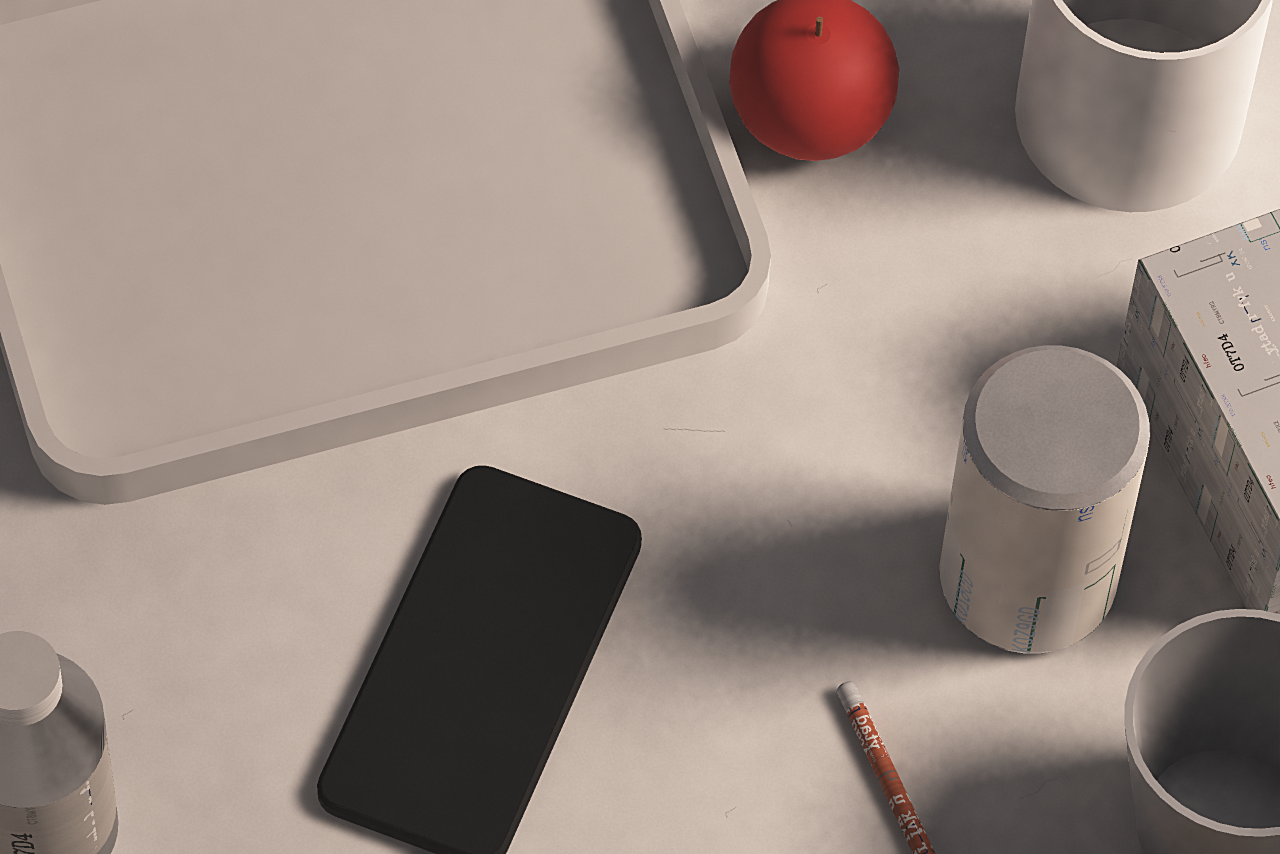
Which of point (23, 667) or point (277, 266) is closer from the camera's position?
point (23, 667)

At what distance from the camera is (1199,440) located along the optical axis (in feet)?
6.70

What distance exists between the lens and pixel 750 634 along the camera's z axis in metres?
2.05

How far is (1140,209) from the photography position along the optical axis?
213.8 centimetres

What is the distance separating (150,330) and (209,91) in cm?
10.8

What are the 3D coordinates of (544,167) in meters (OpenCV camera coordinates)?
(-0.037, -0.100, 2.139)

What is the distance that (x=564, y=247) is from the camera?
2122mm

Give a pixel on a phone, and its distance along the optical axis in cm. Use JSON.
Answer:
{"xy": [480, 665], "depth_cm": 203.0}

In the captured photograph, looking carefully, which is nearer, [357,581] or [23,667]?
[23,667]

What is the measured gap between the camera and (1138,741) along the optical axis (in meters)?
1.97

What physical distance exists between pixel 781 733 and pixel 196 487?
9.39 inches

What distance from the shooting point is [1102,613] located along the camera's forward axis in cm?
204.2

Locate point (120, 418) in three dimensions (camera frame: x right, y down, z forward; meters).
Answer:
(-0.195, -0.003, 2.082)

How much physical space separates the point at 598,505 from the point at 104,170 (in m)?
0.24

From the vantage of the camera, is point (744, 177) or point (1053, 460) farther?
point (744, 177)

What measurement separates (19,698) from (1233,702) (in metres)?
0.44

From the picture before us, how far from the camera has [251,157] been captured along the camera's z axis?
2.14 metres

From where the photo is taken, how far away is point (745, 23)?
217.6 centimetres
